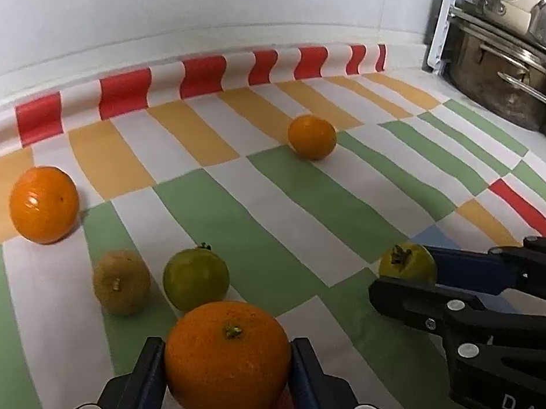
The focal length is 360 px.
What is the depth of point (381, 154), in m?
0.259
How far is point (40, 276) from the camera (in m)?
0.167
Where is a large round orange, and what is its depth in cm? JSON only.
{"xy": [225, 360], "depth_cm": 9.9}
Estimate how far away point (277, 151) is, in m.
0.250
